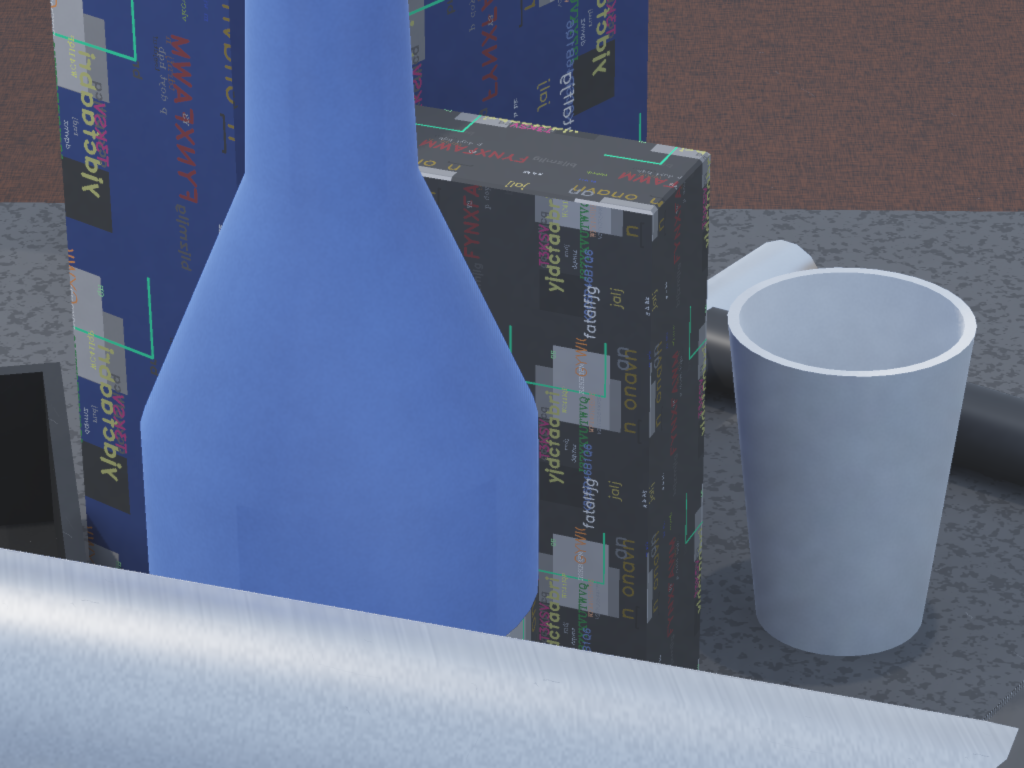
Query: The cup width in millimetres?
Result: 56 mm, roughly.
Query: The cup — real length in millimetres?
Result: Probably 105 mm.
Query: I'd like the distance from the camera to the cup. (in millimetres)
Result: About 908 mm.
